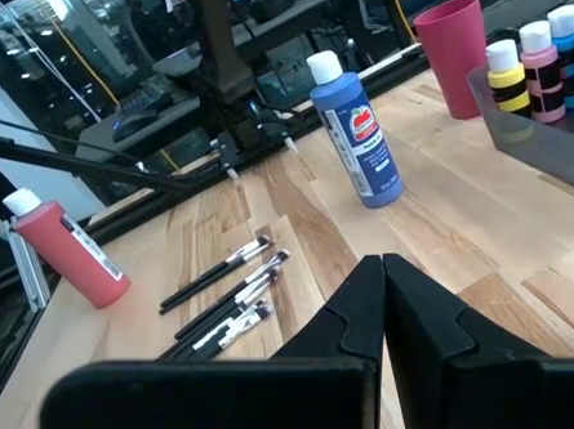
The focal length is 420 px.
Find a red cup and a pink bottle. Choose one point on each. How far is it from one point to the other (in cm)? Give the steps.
Red cup: pixel (449, 23), depth ≈ 46.0 cm
Pink bottle: pixel (45, 224), depth ≈ 45.7 cm
Gap across the image ≈ 49.8 cm
Depth gap = 46.0 - 45.7 = 0.3 cm
Distance = sqrt(gap across the image^2 + depth gap^2) = sqrt(49.8^2 + 0.3^2) = 49.8 cm
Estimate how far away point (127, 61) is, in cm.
343.2
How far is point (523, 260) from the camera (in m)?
0.31
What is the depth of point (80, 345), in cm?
46.6
